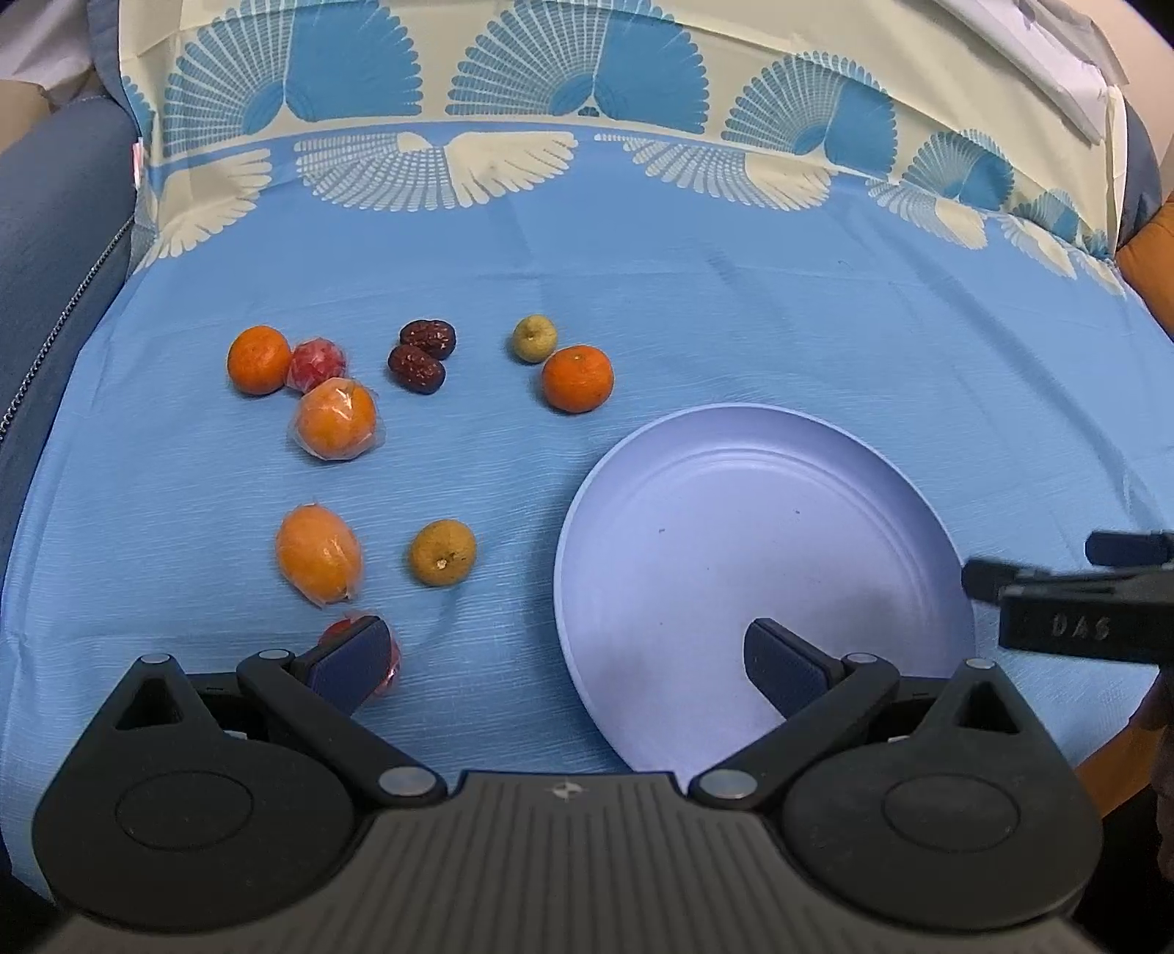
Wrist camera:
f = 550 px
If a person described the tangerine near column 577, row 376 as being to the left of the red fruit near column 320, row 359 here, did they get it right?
no
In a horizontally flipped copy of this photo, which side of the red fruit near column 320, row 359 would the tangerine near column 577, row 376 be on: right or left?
left
